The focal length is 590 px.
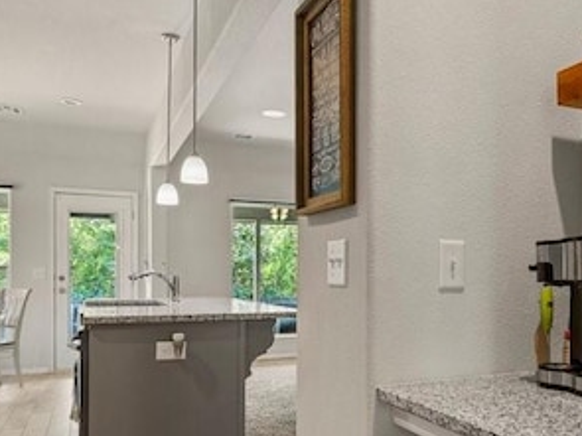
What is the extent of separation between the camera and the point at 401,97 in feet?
4.58

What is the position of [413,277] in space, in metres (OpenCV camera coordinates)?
(0.30, 0.14, 1.39)

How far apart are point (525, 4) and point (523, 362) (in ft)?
3.12

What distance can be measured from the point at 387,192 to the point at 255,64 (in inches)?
125

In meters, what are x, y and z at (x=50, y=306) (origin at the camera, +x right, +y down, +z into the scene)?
(-2.53, 0.98, 6.78)

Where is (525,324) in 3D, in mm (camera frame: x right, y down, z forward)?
(625, 283, 1473)

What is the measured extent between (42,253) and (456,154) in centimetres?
616

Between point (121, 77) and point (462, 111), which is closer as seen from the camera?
point (462, 111)

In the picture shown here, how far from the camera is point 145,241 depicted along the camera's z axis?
6.92 meters

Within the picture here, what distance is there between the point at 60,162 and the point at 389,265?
6152 mm

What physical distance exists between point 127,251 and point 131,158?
1.05 m

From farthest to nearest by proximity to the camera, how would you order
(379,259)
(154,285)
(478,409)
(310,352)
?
(154,285)
(310,352)
(379,259)
(478,409)

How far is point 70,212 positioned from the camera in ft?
22.7

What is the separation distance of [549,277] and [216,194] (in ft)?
19.4

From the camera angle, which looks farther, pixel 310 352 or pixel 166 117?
pixel 166 117

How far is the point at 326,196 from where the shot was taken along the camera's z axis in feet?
5.24

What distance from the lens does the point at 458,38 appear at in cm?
146

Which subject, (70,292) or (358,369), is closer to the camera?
(358,369)

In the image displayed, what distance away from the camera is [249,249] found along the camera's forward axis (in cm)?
729

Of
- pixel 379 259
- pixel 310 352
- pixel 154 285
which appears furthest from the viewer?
pixel 154 285

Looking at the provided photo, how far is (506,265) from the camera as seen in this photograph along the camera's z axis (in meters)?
1.46

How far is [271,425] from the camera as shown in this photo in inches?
164

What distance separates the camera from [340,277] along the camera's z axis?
1.52 m
